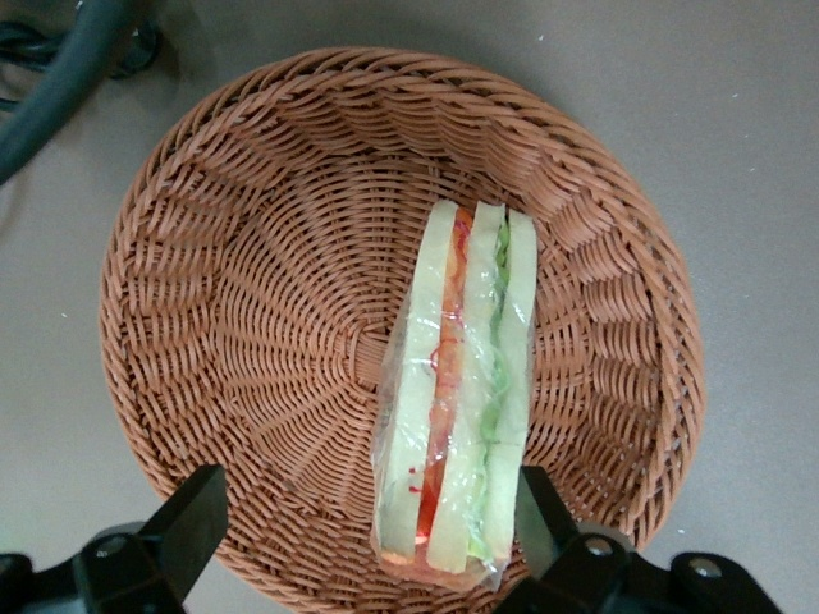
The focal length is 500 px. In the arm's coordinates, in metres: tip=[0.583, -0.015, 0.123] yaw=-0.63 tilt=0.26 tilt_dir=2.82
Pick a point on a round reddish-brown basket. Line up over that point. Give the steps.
Round reddish-brown basket: pixel (257, 271)
Spot straight below the gripper: (391, 444)
Error right in the picture: about -0.103 m
Error up in the picture: about 0.046 m
Picture right, in the arm's axes = (cos(yaw), sin(yaw)) = (cos(-0.63), sin(-0.63)) = (0.808, -0.589)
Picture up, in the arm's axes = (-sin(yaw), cos(yaw)) = (0.589, 0.808)
Move = error right * picture right + error up * picture up = -0.103 * (0.808, -0.589) + 0.046 * (0.589, 0.808) = (-0.056, 0.098) m
New position = tip + move = (0.583, -0.015) + (-0.056, 0.098) = (0.527, 0.083) m
Distance to move = sqrt((-0.056)^2 + 0.098^2) = 0.113 m
Lined up before moving (within 0.02 m)? 0.113 >= 0.02, so no
